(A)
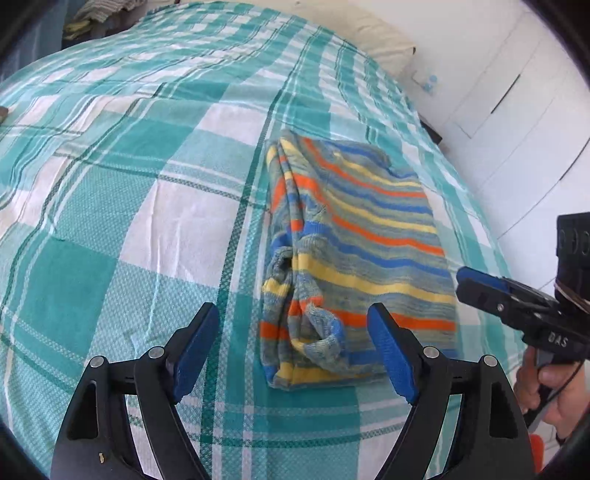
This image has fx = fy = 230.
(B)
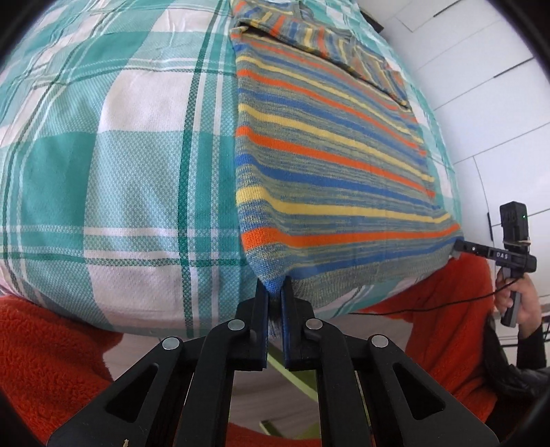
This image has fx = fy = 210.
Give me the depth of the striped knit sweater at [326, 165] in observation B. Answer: Around 184mm
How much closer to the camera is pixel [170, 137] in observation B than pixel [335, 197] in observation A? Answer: 72mm
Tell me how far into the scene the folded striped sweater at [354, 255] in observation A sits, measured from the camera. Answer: Around 173mm
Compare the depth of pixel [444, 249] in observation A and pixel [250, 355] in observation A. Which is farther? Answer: Pixel [444, 249] in observation A
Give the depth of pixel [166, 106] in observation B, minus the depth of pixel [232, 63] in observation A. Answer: -286mm
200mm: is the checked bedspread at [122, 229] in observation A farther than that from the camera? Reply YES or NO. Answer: NO
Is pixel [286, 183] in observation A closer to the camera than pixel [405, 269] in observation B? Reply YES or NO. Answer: YES
